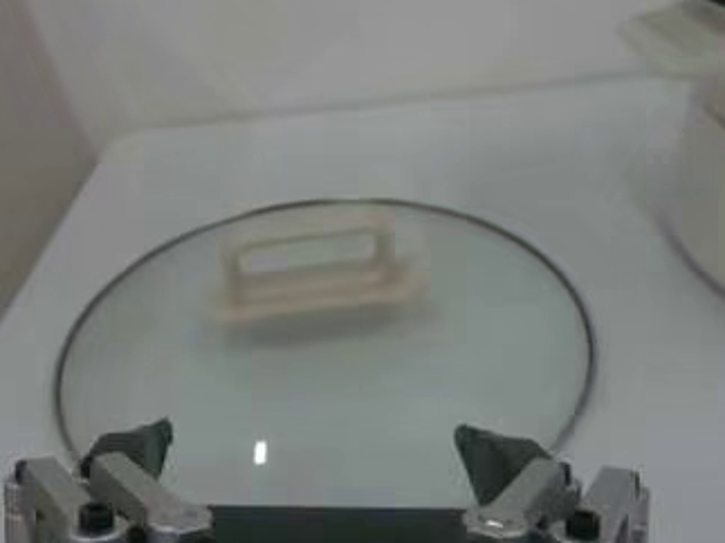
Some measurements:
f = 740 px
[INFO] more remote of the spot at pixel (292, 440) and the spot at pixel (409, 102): The spot at pixel (409, 102)
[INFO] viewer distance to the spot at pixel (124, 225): 51.1 cm
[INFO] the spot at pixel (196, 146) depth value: 61.5 cm
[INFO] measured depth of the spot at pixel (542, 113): 60.8 cm
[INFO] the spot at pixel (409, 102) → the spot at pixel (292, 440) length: 39.6 cm
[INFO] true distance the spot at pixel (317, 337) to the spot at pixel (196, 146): 28.6 cm
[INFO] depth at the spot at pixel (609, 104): 61.0 cm
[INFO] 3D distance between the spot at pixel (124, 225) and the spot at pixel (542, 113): 34.1 cm
